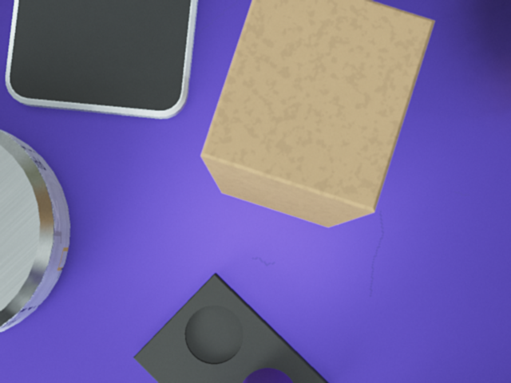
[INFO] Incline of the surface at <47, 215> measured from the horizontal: 45°
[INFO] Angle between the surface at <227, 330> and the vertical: 90°
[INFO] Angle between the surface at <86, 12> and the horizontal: 0°
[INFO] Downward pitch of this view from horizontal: 86°
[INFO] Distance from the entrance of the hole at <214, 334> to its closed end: 0.3 cm
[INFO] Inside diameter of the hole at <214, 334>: 2.2 cm
